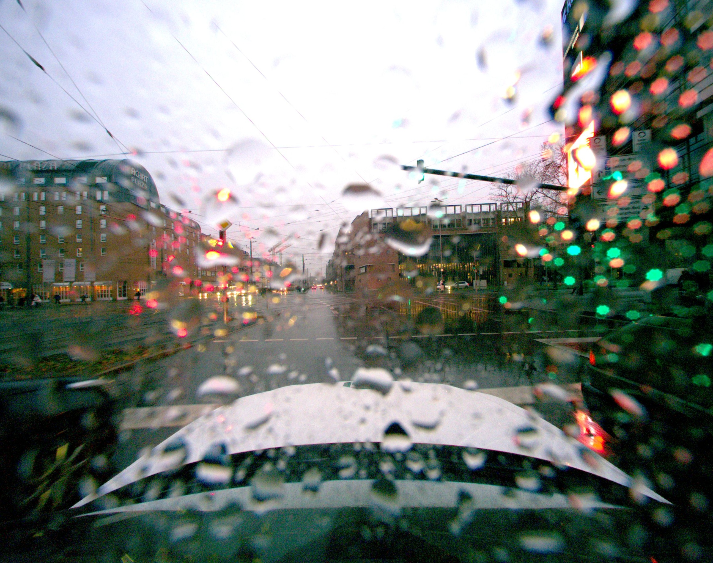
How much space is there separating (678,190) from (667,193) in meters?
0.45

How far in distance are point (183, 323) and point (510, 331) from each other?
47.2ft

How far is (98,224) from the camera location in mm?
52288

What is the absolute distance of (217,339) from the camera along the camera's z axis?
7522mm

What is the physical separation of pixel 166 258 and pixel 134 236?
1174 cm

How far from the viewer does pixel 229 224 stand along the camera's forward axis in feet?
33.5

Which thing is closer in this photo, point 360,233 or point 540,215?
point 540,215

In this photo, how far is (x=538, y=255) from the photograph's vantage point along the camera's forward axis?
1322 centimetres

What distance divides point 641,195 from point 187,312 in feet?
86.1

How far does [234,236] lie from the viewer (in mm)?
10317

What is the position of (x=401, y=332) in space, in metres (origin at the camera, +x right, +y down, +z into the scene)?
(1.20, 1.55, 7.94)

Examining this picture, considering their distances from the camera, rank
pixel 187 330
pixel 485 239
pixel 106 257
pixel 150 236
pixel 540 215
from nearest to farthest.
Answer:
pixel 187 330 < pixel 540 215 < pixel 485 239 < pixel 106 257 < pixel 150 236

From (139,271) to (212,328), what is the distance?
199 feet

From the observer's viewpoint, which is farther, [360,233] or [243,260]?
[360,233]

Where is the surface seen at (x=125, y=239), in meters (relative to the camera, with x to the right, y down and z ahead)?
(-46.39, -7.96, 52.41)

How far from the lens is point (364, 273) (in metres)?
69.8

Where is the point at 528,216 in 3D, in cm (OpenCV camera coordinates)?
(823, -311, 1320)

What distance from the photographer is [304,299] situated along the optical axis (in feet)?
187

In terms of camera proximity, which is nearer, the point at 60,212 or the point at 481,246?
the point at 481,246

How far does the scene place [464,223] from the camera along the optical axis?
66026 mm

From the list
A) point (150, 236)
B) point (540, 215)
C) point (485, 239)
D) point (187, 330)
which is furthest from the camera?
point (150, 236)

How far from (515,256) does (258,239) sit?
6722 centimetres

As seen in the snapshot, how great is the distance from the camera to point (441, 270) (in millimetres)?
41369
